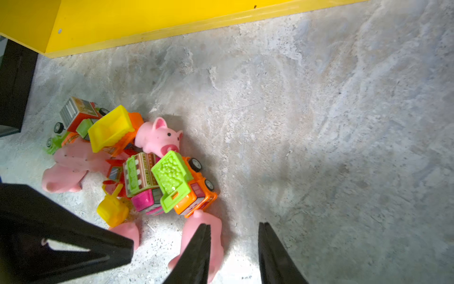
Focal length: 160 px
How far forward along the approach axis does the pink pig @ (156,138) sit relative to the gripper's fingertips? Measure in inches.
I'd say 2.3 inches.
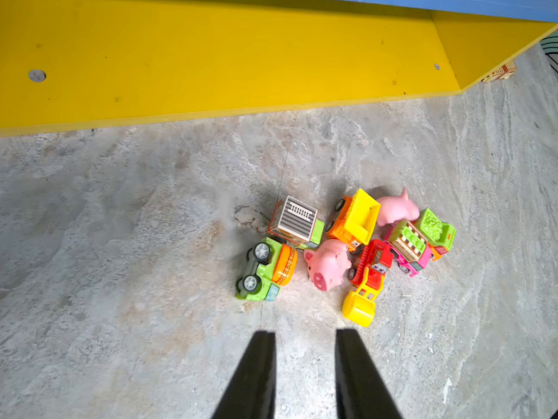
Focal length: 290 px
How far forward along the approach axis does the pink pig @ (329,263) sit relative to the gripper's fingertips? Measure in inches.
I'd say 4.6 inches.
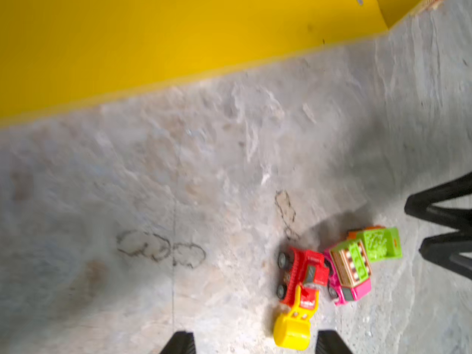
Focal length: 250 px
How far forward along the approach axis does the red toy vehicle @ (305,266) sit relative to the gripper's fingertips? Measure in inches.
I'd say 3.3 inches.
